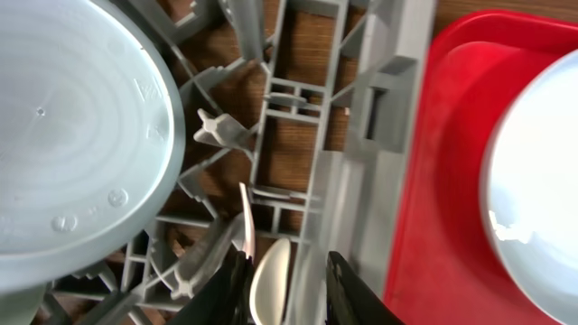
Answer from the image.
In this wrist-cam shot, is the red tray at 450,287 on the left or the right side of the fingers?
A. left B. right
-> B
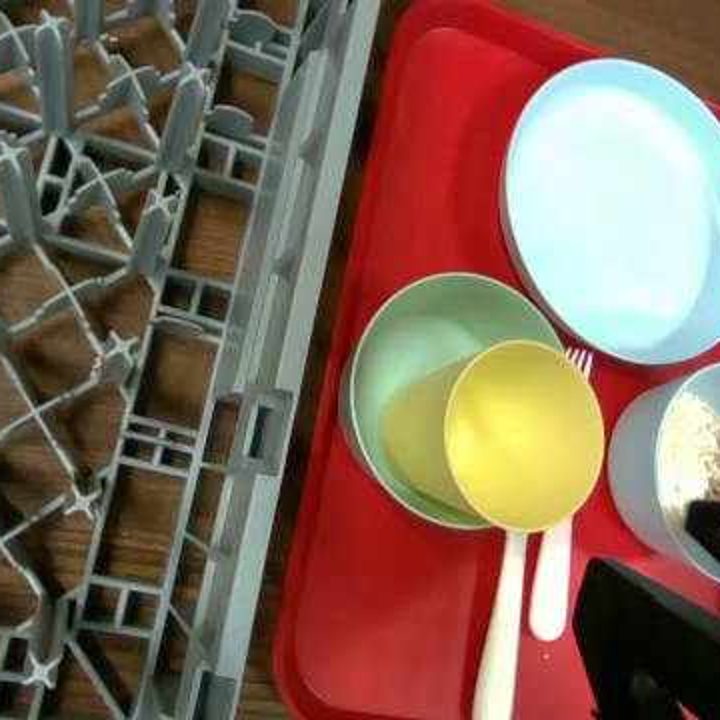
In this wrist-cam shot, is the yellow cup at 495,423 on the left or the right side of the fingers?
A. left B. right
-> B
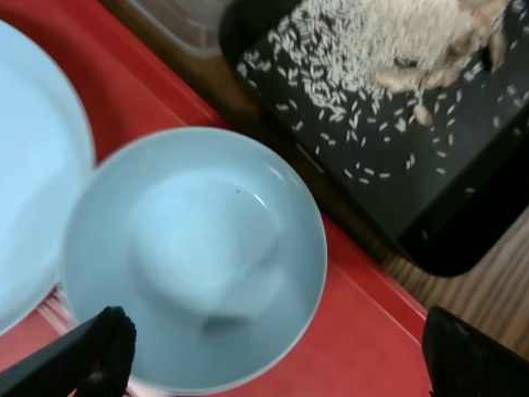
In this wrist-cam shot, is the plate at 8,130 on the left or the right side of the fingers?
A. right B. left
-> B
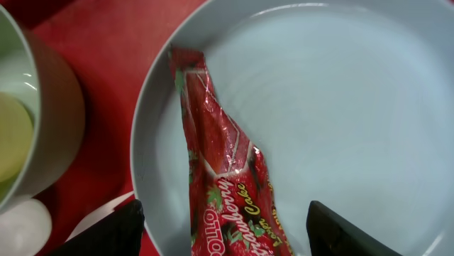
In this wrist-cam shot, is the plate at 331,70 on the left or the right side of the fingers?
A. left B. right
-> B
